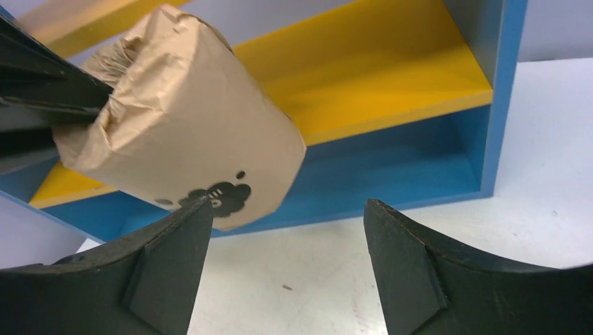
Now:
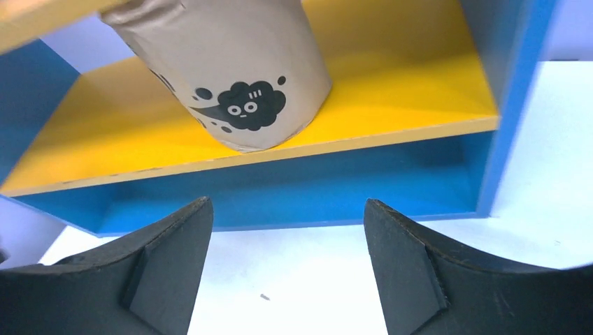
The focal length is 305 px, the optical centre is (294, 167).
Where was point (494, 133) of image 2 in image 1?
[490, 108]
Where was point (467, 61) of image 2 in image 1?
[459, 50]
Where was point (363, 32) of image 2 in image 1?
[365, 37]
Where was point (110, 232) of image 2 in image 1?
hidden
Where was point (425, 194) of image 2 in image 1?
[431, 181]
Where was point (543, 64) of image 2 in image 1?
[526, 62]
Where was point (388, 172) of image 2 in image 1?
[394, 165]
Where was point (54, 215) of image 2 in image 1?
[77, 227]
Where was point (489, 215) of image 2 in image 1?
[493, 194]
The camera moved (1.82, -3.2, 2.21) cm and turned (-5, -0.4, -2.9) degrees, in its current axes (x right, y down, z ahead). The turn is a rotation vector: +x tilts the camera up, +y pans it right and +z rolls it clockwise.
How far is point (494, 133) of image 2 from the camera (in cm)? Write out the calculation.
Same point in image 1: (490, 108)
Lens distortion: small
With the camera's turn undone = (490, 108) rotated by (5, 0.4, 2.9) degrees = (500, 90)
Shift in y = 90 - 133 = -43 px
Pixels from centre = 90 - 167 = -77 px
Depth = (focal length * move down - pixels from centre * move ahead) / shift = (305 * (-3.2) - (-77) * 2.21) / (-43) = (-976 - (-170.17)) / (-43) = -805.83 / (-43) = 18.7 cm
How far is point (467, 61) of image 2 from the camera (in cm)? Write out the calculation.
Same point in image 1: (459, 50)
Lens distortion: small
With the camera's turn undone = (459, 50) rotated by (5, 0.4, 2.9) degrees = (475, 27)
Shift in y = 27 - 61 = -34 px
Pixels from centre = 27 - 167 = -140 px
Depth = (focal length * move down - pixels from centre * move ahead) / shift = (305 * (-3.2) - (-140) * 2.21) / (-34) = (-976 - (-309.4)) / (-34) = -666.6 / (-34) = 19.6 cm
